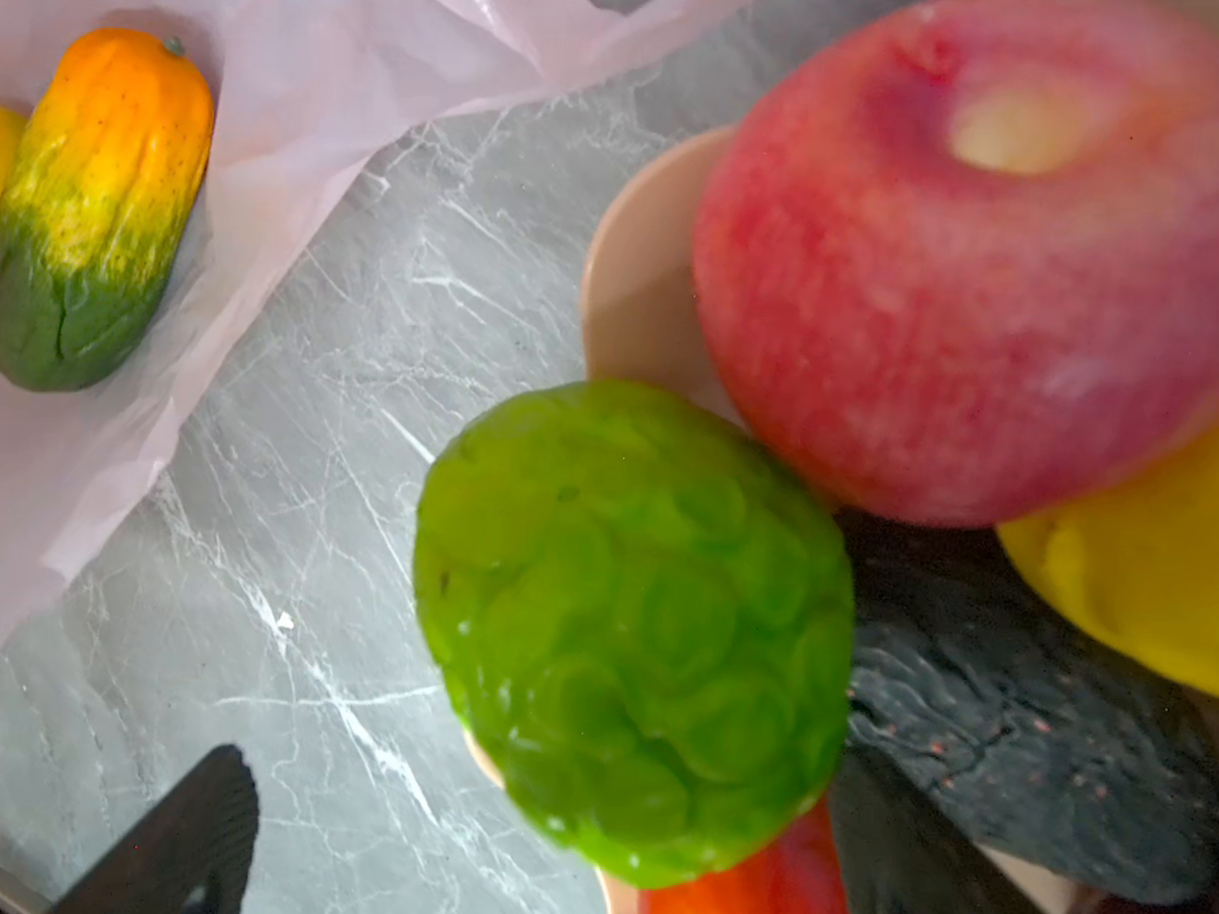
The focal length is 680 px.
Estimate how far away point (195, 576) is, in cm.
26.6
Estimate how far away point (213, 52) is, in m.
0.223
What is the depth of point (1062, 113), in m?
0.068
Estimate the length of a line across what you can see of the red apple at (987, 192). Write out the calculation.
Real span ≈ 5.4 cm
Endpoints: (918, 5), (1096, 488)
Span in pixels = √((1096 − 918)² + (488 − 5)²) = 515 px
